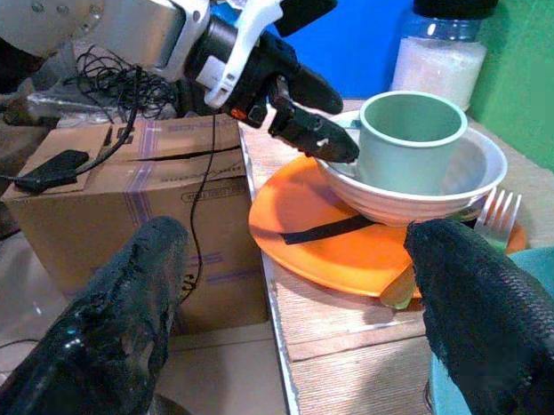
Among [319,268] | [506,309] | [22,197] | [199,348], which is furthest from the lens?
[199,348]

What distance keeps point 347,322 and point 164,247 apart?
18.9 centimetres

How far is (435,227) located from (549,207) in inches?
13.17

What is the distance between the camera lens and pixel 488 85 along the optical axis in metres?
0.466

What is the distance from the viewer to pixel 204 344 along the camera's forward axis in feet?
3.015

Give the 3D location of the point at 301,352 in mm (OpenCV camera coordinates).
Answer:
(15, 92, 229)

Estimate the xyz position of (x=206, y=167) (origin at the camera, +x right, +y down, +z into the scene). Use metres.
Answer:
(-0.149, -0.084, 0.758)

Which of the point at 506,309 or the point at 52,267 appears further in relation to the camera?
the point at 52,267

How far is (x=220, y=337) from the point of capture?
93.6 centimetres

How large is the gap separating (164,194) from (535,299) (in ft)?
2.328

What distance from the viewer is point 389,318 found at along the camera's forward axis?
0.805 ft

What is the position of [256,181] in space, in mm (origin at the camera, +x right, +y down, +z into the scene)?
(-23, -28, 395)

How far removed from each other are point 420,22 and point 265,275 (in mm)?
379

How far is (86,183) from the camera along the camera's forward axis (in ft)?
2.410

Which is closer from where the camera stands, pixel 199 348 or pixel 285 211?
pixel 285 211

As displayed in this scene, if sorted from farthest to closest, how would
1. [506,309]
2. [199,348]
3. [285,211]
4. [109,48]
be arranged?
[199,348]
[285,211]
[109,48]
[506,309]

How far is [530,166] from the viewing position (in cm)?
40.2

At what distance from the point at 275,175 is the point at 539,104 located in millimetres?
306

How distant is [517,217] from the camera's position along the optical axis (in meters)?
0.328

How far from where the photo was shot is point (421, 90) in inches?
18.67

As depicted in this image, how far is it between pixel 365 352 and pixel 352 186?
111 mm

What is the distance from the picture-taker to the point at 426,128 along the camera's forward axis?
309 millimetres
